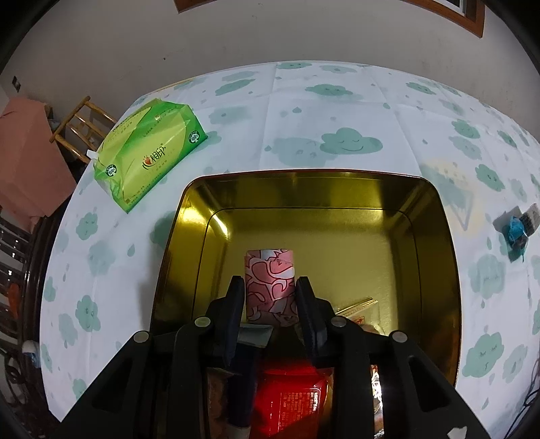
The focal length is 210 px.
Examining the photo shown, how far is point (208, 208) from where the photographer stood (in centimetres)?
15.8

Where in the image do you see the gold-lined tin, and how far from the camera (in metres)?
(304, 174), 0.127 metres

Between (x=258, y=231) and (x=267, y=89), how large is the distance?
0.771 feet

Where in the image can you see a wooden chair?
[84, 125]

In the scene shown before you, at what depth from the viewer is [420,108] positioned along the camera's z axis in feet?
0.690

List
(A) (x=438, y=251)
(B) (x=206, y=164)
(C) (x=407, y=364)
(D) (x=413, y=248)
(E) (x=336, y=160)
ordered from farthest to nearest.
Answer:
(B) (x=206, y=164) > (E) (x=336, y=160) > (D) (x=413, y=248) > (A) (x=438, y=251) > (C) (x=407, y=364)

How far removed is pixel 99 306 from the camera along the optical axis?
162 mm

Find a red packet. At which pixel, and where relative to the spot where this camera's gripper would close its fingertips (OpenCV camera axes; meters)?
[290,398], offset (0.014, 0.072, -0.031)

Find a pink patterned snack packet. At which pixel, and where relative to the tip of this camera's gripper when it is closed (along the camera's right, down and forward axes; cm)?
(269, 267), offset (0.0, -1.2, -0.5)

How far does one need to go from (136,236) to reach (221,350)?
178mm

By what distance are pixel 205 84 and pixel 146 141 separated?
23.4cm

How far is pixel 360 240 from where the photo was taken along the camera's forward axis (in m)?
0.150

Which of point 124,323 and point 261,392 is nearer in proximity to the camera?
point 261,392

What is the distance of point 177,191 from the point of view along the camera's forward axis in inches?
7.99

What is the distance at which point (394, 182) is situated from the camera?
0.119m

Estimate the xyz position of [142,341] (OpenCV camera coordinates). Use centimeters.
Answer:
(-4.8, 4.3, 6.0)

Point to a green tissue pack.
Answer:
[149,155]

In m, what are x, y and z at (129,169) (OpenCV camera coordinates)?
(-0.150, -0.065, 0.180)

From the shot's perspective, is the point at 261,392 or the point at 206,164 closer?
the point at 261,392

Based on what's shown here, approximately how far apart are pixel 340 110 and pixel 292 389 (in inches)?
11.25

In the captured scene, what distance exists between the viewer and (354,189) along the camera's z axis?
135mm

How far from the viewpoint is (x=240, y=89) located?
279 mm
